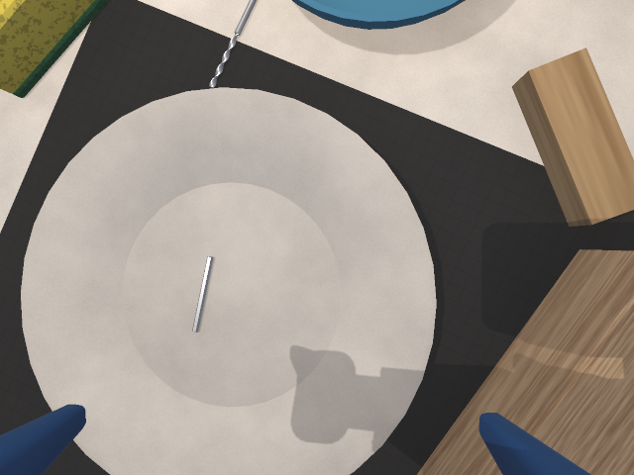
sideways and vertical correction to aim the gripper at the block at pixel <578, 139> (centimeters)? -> 13.3 cm right; 8.2 cm up
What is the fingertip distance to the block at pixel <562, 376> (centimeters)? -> approx. 12.3 cm
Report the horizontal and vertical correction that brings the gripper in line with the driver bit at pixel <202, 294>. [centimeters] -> 5.6 cm left; 0.1 cm up
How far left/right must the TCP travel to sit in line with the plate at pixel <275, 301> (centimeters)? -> 1.6 cm left
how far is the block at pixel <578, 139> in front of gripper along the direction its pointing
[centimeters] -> approx. 10.1 cm
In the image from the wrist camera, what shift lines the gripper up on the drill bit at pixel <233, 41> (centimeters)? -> 4.1 cm left; 14.2 cm up
